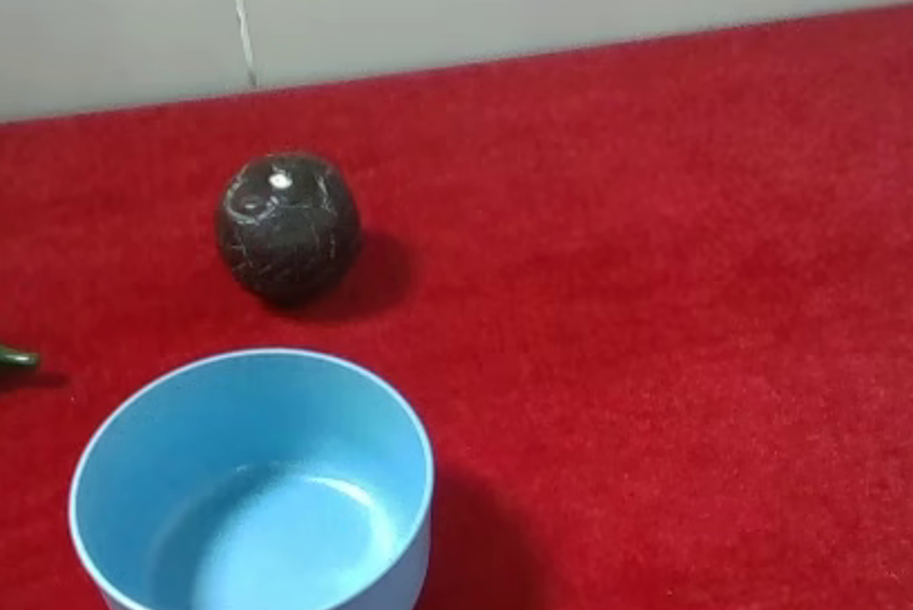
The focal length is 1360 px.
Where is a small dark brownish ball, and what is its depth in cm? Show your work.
Position in the image: (289, 222)
Edge pixels: (254, 162), (320, 294)
Size in pixels = √((320 - 254)² + (294 - 162)²) = 148 px
Real size ≈ 5.7 cm
Depth = focal length · real size / size in pixels = 1360 · 5.7 / 148 = 52.4 cm
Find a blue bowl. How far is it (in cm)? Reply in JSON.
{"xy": [248, 501], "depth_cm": 47.9}
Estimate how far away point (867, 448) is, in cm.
48.9
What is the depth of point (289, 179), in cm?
52.7
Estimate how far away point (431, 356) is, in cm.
53.3
